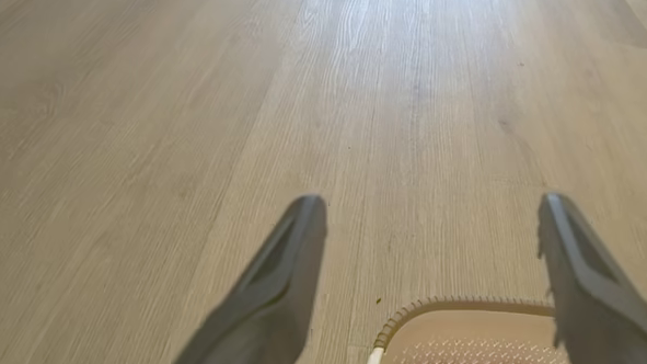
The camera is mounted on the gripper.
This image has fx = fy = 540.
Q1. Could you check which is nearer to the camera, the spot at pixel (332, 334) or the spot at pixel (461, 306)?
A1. spot at pixel (461, 306)

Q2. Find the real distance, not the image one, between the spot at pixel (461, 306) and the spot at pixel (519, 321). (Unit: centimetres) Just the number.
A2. 6.3

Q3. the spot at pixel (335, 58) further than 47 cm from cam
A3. Yes.

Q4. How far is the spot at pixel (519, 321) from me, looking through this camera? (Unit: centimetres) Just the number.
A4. 48.2

